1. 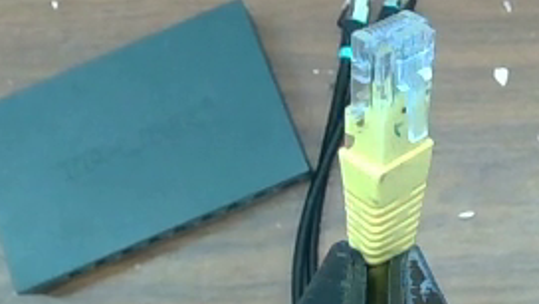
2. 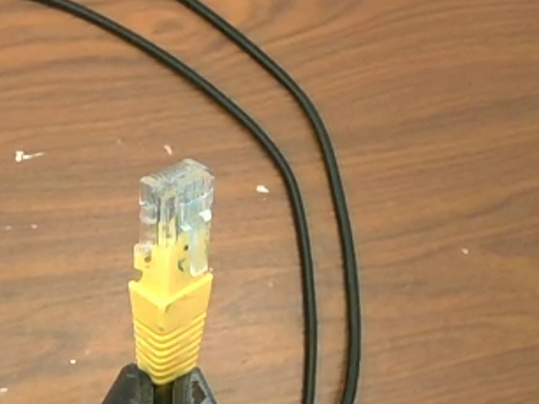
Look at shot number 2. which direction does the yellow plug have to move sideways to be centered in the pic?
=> right
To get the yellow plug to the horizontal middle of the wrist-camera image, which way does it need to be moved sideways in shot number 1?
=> left
